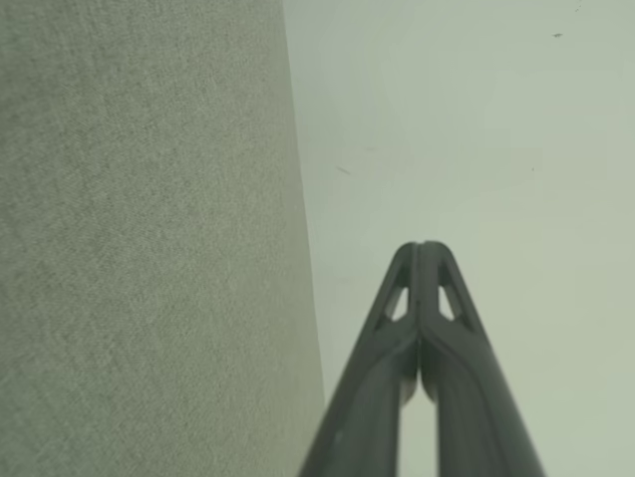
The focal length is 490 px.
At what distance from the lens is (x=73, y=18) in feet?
0.451

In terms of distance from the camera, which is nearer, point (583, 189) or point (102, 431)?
point (102, 431)

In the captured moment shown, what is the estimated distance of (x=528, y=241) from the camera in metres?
0.600

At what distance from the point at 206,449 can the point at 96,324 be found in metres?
0.110

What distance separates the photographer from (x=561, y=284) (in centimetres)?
61.7

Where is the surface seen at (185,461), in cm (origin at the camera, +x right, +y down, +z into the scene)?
(-5.5, 9.4, 22.4)

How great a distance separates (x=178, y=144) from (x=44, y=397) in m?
0.093

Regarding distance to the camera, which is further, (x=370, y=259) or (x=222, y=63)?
(x=370, y=259)

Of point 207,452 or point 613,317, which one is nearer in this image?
point 207,452

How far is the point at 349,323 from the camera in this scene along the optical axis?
719mm

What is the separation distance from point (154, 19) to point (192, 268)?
0.095 meters

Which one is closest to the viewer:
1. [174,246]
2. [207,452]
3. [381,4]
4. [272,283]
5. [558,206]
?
[174,246]

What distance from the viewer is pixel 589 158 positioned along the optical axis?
1.708 feet

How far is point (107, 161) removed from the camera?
15.8 cm

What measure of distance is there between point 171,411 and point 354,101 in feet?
1.450

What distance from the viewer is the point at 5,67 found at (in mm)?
120

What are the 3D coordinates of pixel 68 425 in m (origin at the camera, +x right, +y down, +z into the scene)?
(-0.070, 0.053, 0.154)

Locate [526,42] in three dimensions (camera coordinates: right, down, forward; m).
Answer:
(0.219, -0.209, 0.478)

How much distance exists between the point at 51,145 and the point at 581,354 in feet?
2.338

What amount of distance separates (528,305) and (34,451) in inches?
24.26

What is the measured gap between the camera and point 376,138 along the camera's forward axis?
0.586m

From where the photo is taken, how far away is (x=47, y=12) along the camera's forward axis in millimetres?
129

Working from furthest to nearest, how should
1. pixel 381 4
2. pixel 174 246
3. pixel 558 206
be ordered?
pixel 558 206, pixel 381 4, pixel 174 246
